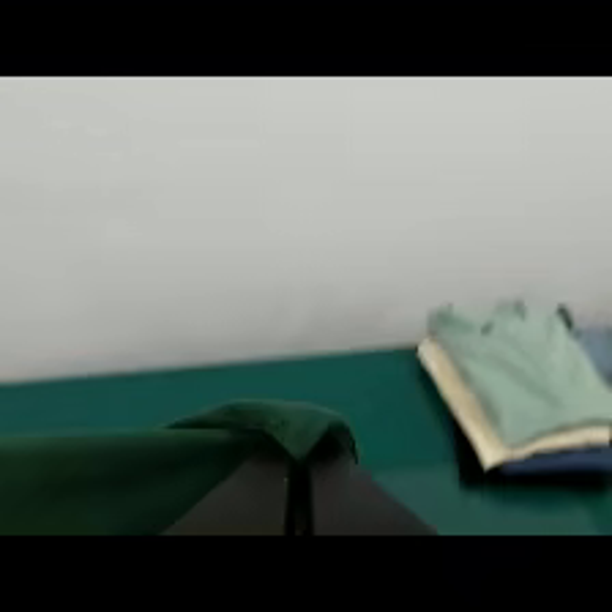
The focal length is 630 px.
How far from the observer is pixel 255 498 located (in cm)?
11.8

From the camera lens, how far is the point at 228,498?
119mm
